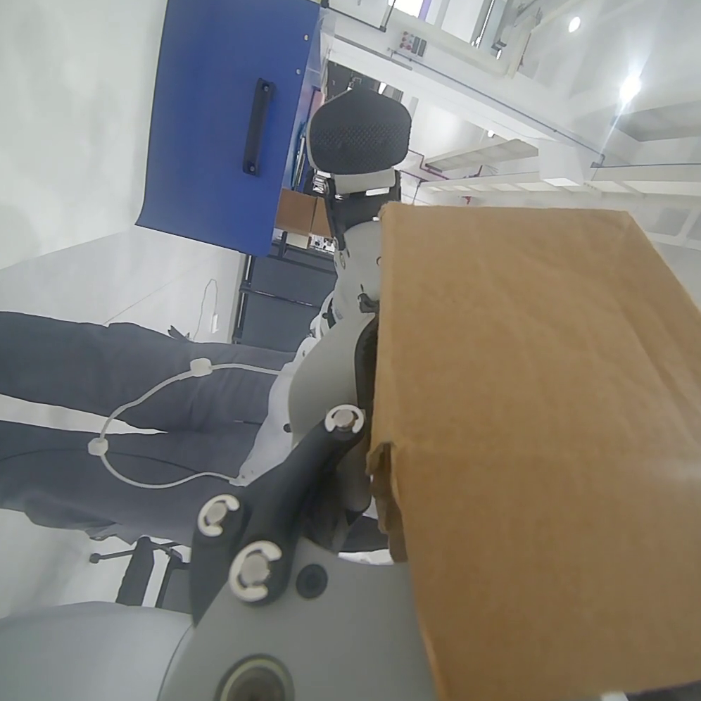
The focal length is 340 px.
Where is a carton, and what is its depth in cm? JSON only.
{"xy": [571, 371], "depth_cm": 7.8}
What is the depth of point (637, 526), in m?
0.060
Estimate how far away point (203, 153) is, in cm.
51.0
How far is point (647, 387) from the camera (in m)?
0.076
